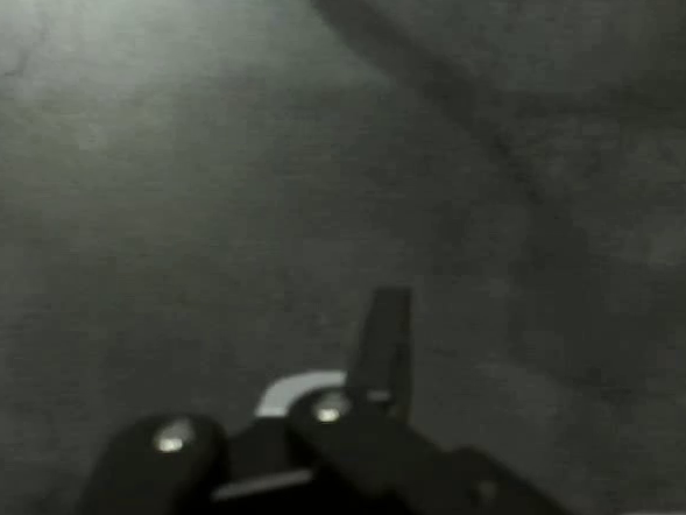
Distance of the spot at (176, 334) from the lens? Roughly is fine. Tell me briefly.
About 25 cm.

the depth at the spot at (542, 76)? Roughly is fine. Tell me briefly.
It's about 21 cm away.

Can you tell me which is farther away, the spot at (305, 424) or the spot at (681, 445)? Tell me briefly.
The spot at (681, 445) is the more distant one.

